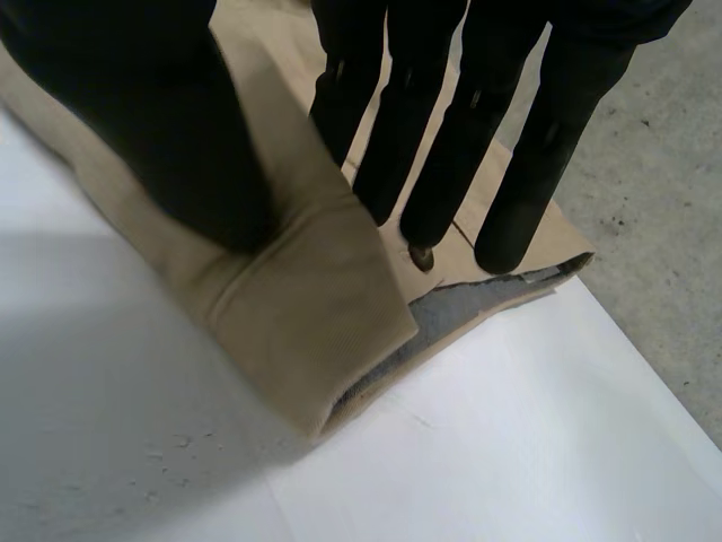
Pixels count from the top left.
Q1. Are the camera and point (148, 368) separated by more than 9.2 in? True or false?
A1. false

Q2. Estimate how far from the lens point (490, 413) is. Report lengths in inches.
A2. Roughly 7.7 in from the viewpoint.

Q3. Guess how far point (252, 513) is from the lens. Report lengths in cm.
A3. That's 10.5 cm.

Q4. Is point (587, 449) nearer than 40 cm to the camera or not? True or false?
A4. true

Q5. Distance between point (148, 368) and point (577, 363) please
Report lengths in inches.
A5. 11.4 in or so.

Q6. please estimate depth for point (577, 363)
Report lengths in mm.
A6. Looks like 311 mm.

